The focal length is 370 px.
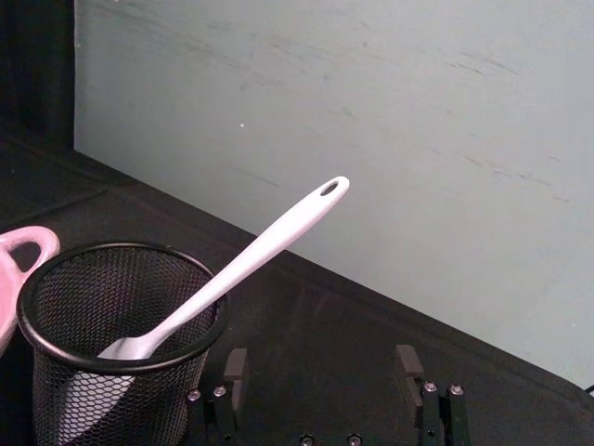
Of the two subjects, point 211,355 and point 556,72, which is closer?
point 211,355

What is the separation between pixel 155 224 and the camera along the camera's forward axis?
1.328ft

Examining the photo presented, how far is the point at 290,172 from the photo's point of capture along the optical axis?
0.740 meters

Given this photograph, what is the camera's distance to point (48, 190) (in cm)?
39.6

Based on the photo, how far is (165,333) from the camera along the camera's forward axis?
191 mm

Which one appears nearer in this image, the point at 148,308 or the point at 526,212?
the point at 148,308

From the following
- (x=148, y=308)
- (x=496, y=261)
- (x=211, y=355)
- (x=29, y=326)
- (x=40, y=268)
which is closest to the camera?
(x=29, y=326)

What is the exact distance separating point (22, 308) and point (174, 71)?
2.283 feet

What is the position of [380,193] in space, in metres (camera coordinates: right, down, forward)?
(0.162, -0.057, 0.702)

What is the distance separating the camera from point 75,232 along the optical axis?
1.166 feet

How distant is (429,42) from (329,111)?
0.196 metres

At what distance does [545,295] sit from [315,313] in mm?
552

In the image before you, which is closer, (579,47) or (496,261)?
(579,47)

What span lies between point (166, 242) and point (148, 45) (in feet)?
1.785

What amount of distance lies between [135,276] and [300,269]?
223 mm

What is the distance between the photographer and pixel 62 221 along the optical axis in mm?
362

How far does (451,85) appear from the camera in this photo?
23.60 inches

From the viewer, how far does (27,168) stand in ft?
1.378

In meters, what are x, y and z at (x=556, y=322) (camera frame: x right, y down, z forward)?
(0.498, 0.191, 0.694)

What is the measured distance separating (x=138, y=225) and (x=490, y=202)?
577 mm

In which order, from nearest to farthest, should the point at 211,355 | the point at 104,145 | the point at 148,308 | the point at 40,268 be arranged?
1. the point at 40,268
2. the point at 148,308
3. the point at 211,355
4. the point at 104,145

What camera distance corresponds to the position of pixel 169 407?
6.72 inches

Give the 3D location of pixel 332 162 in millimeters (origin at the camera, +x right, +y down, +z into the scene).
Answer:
(70, -118, 707)
